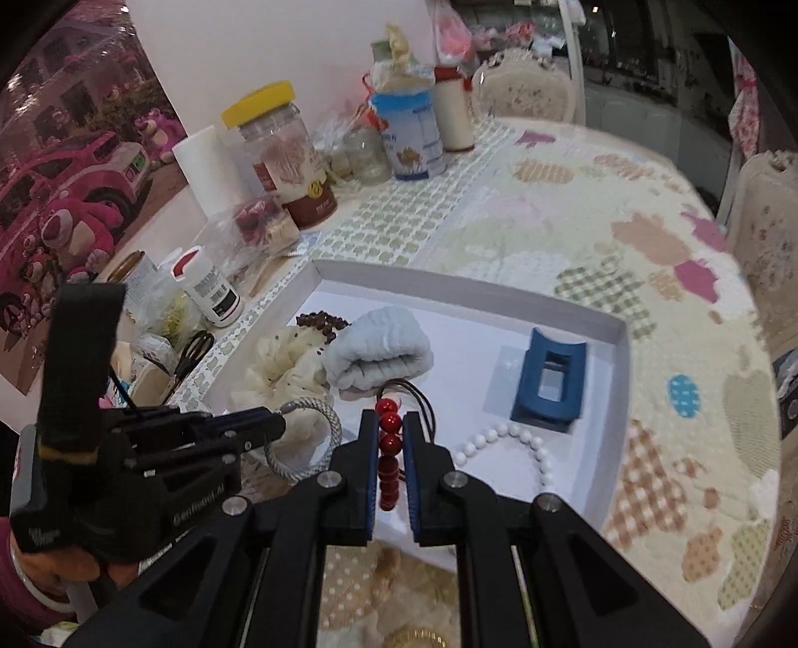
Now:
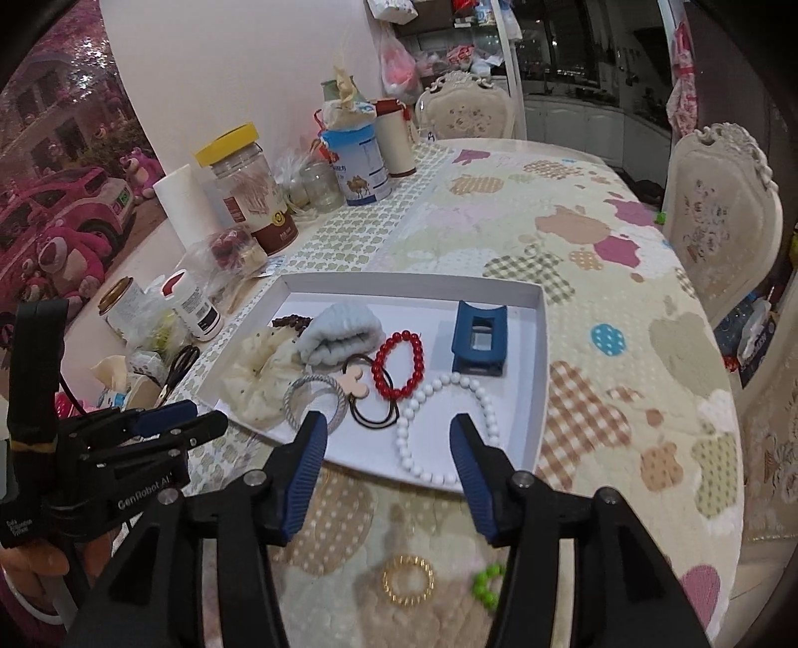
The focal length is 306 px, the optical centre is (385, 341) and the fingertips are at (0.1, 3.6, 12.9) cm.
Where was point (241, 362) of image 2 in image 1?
[256, 367]
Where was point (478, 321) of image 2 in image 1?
[550, 357]
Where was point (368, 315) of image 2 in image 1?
[415, 331]
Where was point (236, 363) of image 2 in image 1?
[250, 367]
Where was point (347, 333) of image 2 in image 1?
[387, 354]
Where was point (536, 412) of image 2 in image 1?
[601, 486]
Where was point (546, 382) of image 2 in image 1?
[621, 449]
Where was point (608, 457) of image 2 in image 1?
[658, 542]
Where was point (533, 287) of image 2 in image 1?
[615, 320]
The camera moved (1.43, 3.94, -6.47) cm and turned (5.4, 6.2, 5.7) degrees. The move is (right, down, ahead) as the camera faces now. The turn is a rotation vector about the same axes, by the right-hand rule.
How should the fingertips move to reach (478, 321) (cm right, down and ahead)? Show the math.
Match in image 1: (550, 357)
Lens distortion: noticeable, but triangulation still works here
With the camera's turn undone = (550, 357) rotated by (-5.4, -6.2, -5.7) degrees = (513, 370)
Parallax in y = 370 - 321 = 49 px
Pixels from centre = 370 - 341 = 29 px
Depth = (focal length × move down - pixels from centre × move ahead) / parallax = (306 × 3.94 - 29 × (-6.47)) / 49 = (1205.64 - (-187.63)) / 49 = 1393.27 / 49 = 28.4 cm
Right of the camera ≈ 9.0 cm
Down from the camera ≈ -1.9 cm
From the fingertips = (right, down, depth) - fingertips = (9.0, -1.9, 28.4) - (0.1, 3.6, 12.9) = (8.9, -5.5, 15.5) cm
Between the fingers? no
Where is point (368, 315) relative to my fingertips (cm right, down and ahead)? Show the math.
Match in image 1: (415, 331)
Lens distortion: small
With the camera's turn undone = (415, 331) rotated by (-5.4, -6.2, -5.7) degrees = (382, 359)
Parallax in y = 359 - 315 = 44 px
Pixels from centre = 359 - 341 = 18 px
Depth = (focal length × move down - pixels from centre × move ahead) / parallax = (306 × 3.94 - 18 × (-6.47)) / 44 = (1205.64 - (-116.46)) / 44 = 1322.1 / 44 = 30.0 cm
Right of the camera = (x - centre x) × depth / focal length = (368 - 385) × 30.0 / 306 = -1.7 cm
Down from the camera = (y - centre y) × depth / focal length = (315 - 341) × 30.0 / 306 = -2.5 cm
From the fingertips = (right, down, depth) - fingertips = (-1.7, -2.5, 30.0) - (0.1, 3.6, 12.9) = (-1.8, -6.1, 17.1) cm
Between the fingers? no
